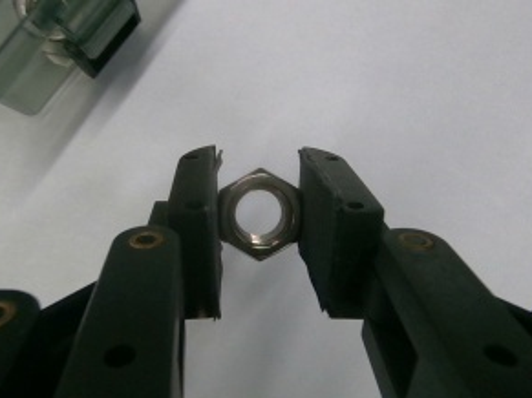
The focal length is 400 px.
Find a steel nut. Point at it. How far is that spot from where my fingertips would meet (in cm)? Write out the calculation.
Where the fingertips would meet: pixel (253, 202), depth ≈ 10.8 cm
Steel nut: pixel (260, 245), depth ≈ 10.8 cm
Forward = object depth − fingertip depth = 10.8 − 10.8 = 0.0 cm
Right of the fingertips ≈ 0.2 cm
Down from the fingertips ≈ 1.2 cm
Distance = √(forward² + right² + down²) = √(0.0² + 0.2² + 1.2²) = 1.2 cm
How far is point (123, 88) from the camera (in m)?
0.141
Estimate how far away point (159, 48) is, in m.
0.142
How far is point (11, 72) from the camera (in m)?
0.105
